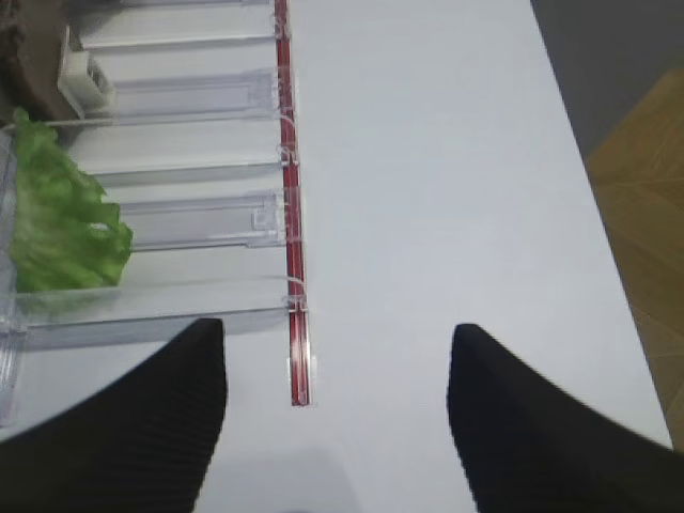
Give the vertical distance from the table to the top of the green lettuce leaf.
Roughly 9.5 centimetres

